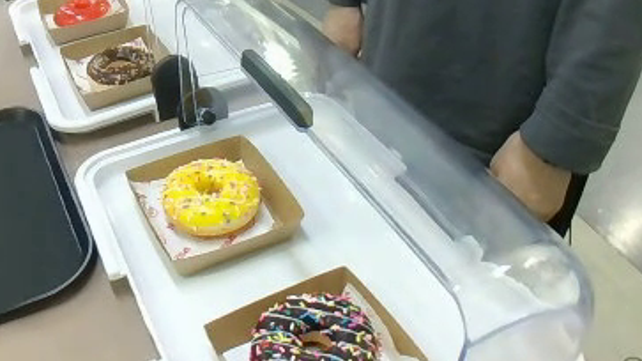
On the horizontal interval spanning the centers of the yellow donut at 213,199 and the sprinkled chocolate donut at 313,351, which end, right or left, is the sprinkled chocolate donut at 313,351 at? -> right
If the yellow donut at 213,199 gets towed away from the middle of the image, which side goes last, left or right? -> right
